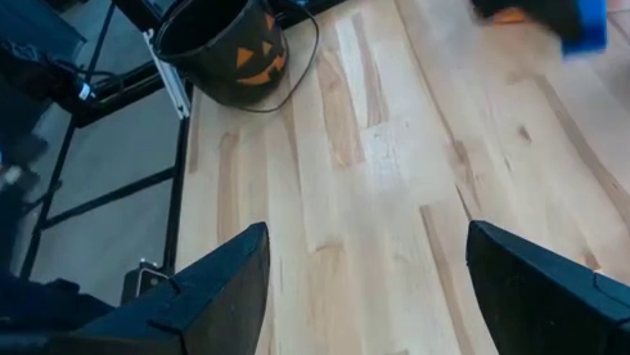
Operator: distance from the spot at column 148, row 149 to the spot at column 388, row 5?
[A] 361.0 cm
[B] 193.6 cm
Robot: B
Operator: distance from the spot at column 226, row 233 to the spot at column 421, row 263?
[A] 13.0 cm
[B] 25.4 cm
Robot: B
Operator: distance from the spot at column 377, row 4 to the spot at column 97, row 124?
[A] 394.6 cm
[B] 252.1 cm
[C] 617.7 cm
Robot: B
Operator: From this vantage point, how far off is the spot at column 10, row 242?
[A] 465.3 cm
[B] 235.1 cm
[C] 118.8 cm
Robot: B
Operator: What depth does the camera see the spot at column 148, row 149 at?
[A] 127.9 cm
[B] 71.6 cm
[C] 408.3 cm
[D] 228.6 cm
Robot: D
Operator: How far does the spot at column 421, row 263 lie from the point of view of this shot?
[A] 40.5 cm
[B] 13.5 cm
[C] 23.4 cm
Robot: A
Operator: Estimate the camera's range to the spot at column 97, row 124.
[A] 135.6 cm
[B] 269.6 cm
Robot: B
